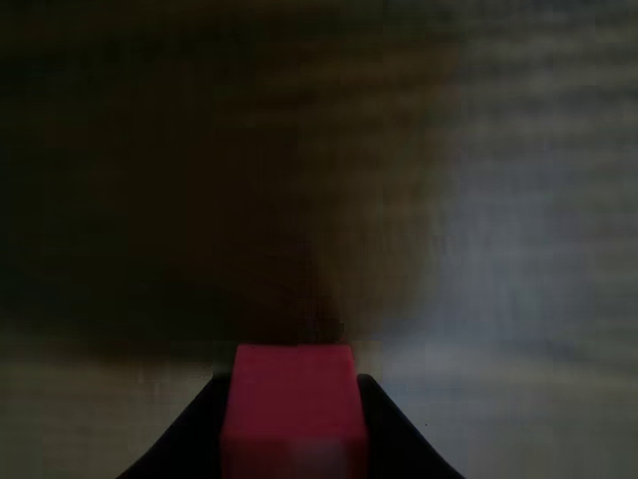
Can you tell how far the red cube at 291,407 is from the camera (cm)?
Approximately 7.8 cm
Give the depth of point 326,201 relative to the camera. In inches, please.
Approximately 3.7 in
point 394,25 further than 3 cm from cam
Yes
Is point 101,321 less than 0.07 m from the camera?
No
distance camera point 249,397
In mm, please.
Approximately 79 mm
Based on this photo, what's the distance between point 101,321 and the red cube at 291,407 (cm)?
Approximately 5.4 cm
